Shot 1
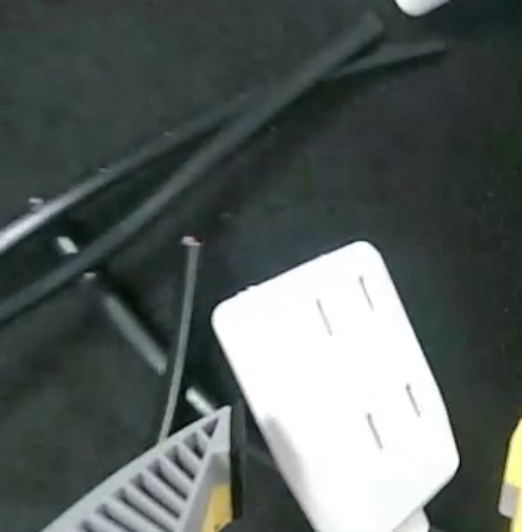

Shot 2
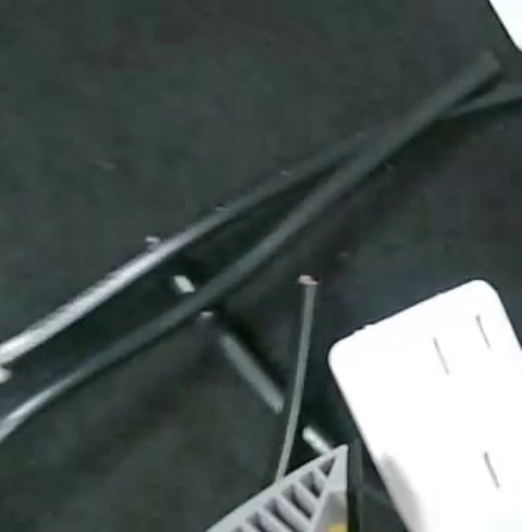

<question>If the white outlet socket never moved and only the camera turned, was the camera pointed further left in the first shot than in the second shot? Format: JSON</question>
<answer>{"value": "no"}</answer>
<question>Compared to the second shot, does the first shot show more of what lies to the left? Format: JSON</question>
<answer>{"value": "no"}</answer>
